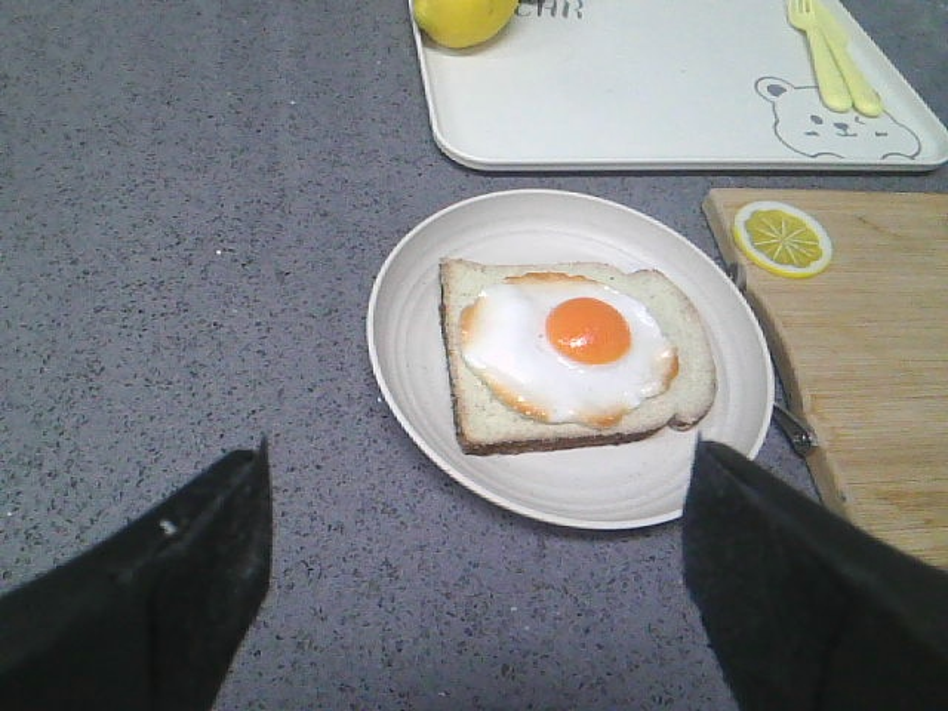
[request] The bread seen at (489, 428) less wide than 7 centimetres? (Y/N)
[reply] N
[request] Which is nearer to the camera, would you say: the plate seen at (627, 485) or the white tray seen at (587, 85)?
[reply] The plate
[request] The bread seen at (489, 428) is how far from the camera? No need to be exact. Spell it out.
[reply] Thirty-two centimetres
